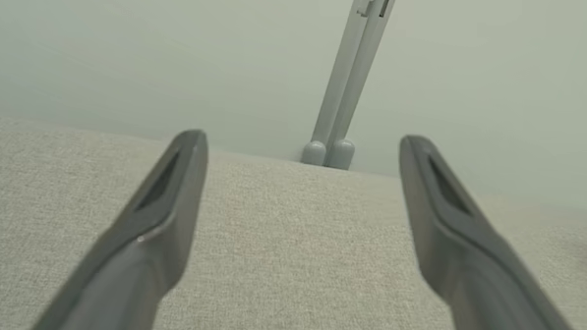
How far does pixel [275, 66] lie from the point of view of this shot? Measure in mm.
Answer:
714 millimeters
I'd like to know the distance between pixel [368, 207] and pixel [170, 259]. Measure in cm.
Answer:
36.3 centimeters
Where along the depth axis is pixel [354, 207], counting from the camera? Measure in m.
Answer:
0.426 meters
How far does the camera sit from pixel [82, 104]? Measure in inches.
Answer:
27.2 inches
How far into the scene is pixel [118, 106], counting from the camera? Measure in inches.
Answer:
27.7 inches
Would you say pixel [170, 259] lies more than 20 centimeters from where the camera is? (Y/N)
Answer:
N
